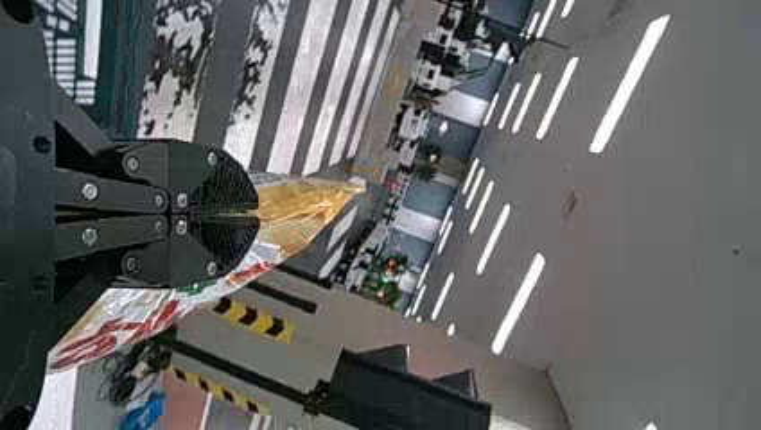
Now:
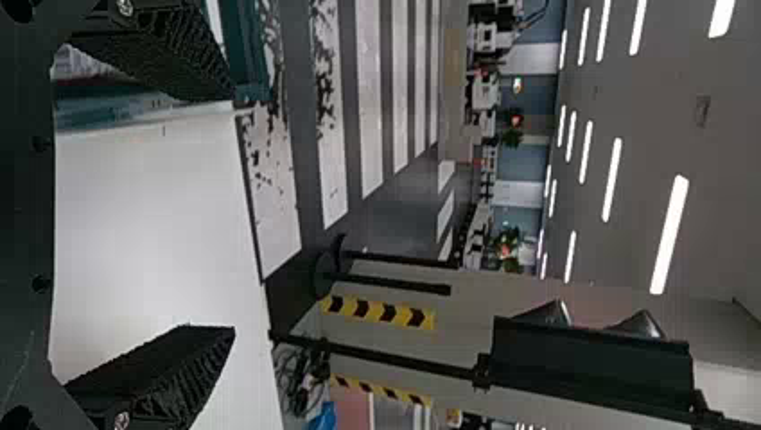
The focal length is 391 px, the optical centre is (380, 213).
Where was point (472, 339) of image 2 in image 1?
[320, 362]
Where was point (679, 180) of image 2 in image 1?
[538, 257]
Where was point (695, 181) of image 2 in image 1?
[549, 263]
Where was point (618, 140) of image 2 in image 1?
[507, 206]
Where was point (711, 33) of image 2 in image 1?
[592, 148]
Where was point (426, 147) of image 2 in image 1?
[341, 159]
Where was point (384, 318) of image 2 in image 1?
[244, 320]
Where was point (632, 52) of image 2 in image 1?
[538, 137]
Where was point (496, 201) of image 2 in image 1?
[395, 225]
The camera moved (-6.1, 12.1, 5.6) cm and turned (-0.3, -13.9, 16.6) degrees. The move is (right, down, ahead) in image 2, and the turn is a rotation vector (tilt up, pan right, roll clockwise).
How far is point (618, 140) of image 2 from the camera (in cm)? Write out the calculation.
Match in image 1: (507, 206)
Lens distortion: small
Corrected for the turn = (507, 206) rotated by (0.3, 13.9, -16.6) degrees = (613, 148)
Shift in y = 148 − 140 = 8 px, too small to triangulate
Depth ≈ 559.9 cm
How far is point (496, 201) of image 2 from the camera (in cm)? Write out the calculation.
Match in image 1: (395, 225)
Lens distortion: small
Corrected for the turn = (395, 225) rotated by (0.3, 13.9, -16.6) degrees = (494, 204)
Shift in y = 204 − 201 = 3 px, too small to triangulate
Depth ≈ 1475.3 cm
